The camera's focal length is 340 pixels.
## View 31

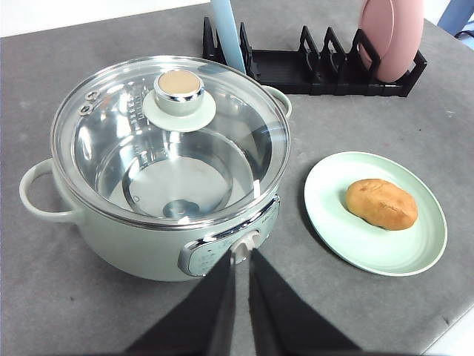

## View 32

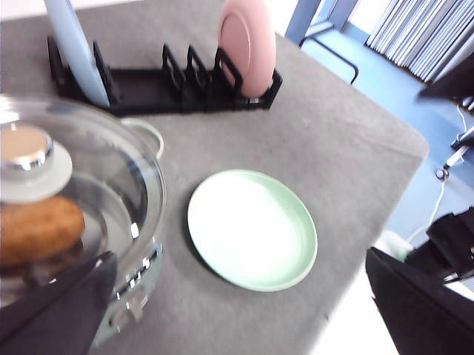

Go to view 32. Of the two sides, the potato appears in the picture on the left.
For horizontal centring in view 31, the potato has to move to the left.
